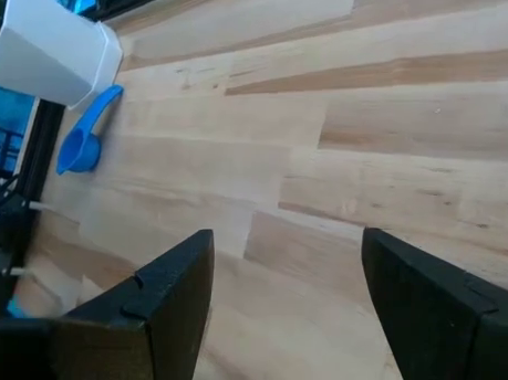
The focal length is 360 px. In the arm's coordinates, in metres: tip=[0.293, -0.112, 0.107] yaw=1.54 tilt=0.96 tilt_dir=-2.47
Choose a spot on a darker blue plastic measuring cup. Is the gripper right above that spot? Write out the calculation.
Darker blue plastic measuring cup: pixel (86, 134)
Going straight down, the gripper lands at: (426, 268)
Gap right in the image ≈ -0.379 m
Gap up in the image ≈ 0.186 m
Image right, in the arm's axes = (cos(yaw), sin(yaw)) = (cos(1.54), sin(1.54)) = (0.031, 1.000)
Image up, in the arm's axes = (-sin(yaw), cos(yaw)) = (-1.000, 0.031)
Move = gap right × image right + gap up × image up = -0.379 × (0.031, 1.000) + 0.186 × (-1.000, 0.031) = (-0.198, -0.373) m
Target = tip + move = (0.293, -0.112) + (-0.198, -0.373) = (0.095, -0.485) m
Distance to move = √((-0.198)² + (-0.373)²) = 0.422 m
Lined up (within 0.02 m)? 0.422 ≥ 0.02, so no
